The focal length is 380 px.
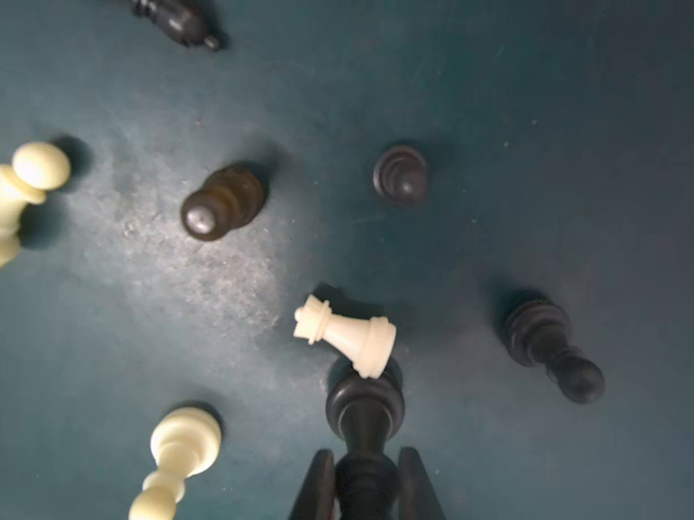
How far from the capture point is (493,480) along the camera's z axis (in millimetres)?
145

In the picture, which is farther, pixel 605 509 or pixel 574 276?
pixel 605 509

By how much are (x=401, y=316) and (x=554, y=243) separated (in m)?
0.053

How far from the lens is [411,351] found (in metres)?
0.127

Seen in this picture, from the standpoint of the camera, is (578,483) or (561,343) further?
(578,483)

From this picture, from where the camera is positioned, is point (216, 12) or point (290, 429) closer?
point (216, 12)

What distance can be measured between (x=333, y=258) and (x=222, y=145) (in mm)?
44

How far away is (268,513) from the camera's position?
14.6 centimetres

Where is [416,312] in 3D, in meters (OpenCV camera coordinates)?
(0.023, 0.016, 0.123)

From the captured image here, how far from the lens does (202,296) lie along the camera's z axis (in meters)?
0.119

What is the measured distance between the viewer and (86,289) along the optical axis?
0.117 m

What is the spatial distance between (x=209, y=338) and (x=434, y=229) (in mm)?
79

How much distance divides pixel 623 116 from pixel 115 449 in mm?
191

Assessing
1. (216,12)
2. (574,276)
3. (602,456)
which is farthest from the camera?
(602,456)

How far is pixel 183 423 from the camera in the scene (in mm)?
125

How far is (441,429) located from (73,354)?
126mm

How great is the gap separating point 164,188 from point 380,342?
7.5cm

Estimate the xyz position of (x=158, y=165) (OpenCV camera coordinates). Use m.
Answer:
(-0.053, -0.025, 0.107)

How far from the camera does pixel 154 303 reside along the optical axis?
119 millimetres

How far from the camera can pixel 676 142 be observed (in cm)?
11.0

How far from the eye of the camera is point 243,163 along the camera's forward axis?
10.8 centimetres

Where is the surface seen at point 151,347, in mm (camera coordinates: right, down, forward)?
(-63, 26, 124)

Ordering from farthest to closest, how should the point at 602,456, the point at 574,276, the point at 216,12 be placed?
the point at 602,456, the point at 574,276, the point at 216,12
